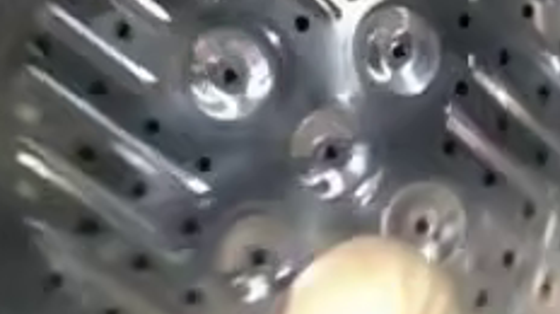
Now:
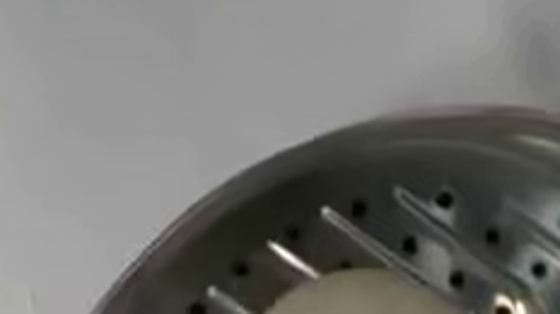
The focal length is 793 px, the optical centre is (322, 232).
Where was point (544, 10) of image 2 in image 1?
out of view
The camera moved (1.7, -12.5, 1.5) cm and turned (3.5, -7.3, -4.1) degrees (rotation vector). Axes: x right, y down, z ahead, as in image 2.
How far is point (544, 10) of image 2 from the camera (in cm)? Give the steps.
In image 1: out of view, so can't triangulate
Estimated depth ≈ 47.7 cm
